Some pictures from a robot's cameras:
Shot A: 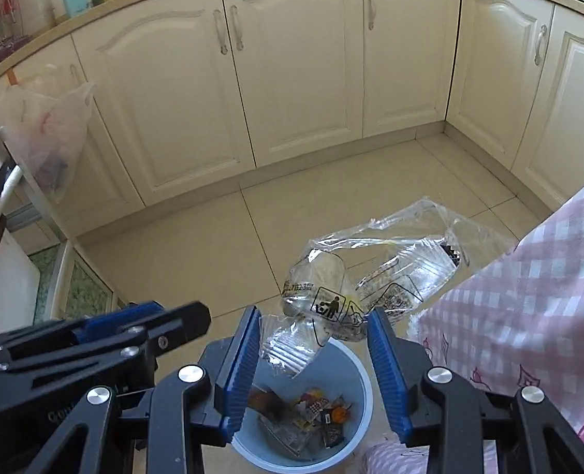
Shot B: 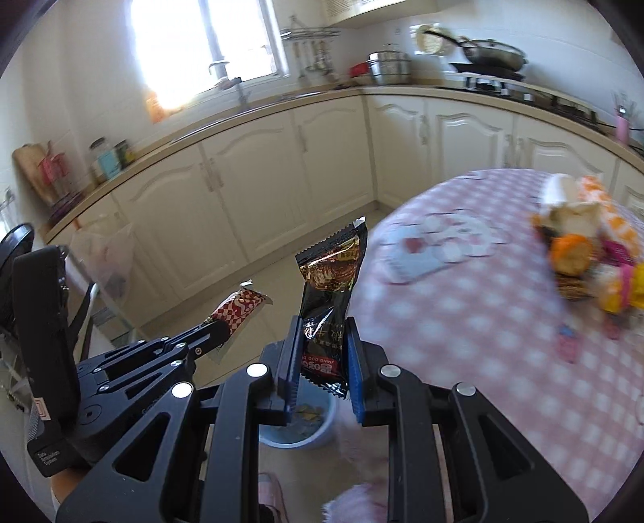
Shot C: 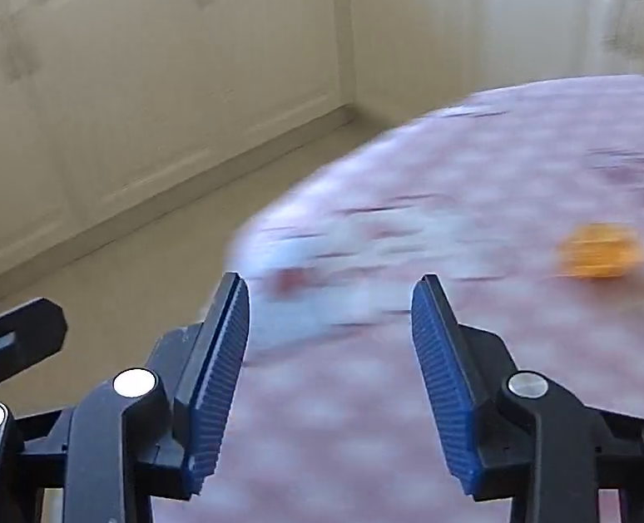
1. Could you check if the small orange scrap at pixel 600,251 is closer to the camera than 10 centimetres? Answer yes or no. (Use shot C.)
no
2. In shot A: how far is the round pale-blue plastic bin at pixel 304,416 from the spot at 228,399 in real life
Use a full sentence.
The direct distance between the spot at 228,399 and the round pale-blue plastic bin at pixel 304,416 works out to 64.0 centimetres.
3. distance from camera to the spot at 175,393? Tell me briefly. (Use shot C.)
The spot at 175,393 is at a depth of 8.4 centimetres.
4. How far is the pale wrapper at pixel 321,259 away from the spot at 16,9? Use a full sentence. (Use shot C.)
In the real scene, the pale wrapper at pixel 321,259 and the spot at 16,9 are separated by 96.6 centimetres, point to point.
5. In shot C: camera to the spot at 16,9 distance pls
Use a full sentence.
Measured from the camera, the spot at 16,9 is 80.7 centimetres away.
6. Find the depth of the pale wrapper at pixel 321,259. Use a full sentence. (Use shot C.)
The pale wrapper at pixel 321,259 is at a depth of 24.2 centimetres.
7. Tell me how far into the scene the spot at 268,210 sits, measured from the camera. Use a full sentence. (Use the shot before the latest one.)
From the look of it, the spot at 268,210 is 116.6 centimetres from the camera.
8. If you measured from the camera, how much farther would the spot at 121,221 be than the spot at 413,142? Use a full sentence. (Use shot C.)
The depth of the spot at 121,221 exceeds that of the spot at 413,142 by 98.0 centimetres.
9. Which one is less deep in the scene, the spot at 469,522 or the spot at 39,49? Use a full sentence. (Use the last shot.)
Of the two, the spot at 469,522 and the spot at 39,49, the one nearest the camera is the spot at 469,522.
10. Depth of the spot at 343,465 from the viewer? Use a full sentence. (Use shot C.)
Looking through the camera, the spot at 343,465 is about 17.3 centimetres away.
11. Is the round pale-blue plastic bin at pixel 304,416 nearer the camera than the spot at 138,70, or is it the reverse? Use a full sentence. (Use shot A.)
The nearer to the camera, of the round pale-blue plastic bin at pixel 304,416 and the spot at 138,70, is the round pale-blue plastic bin at pixel 304,416.
